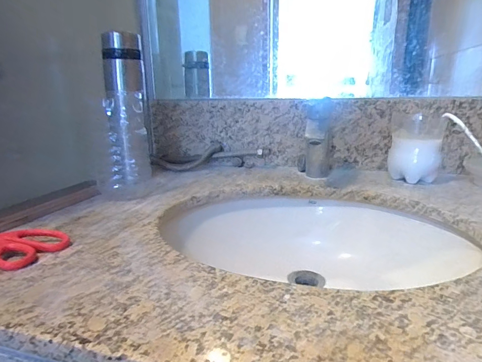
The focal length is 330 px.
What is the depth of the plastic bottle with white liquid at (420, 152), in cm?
66.3
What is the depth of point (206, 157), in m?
0.768
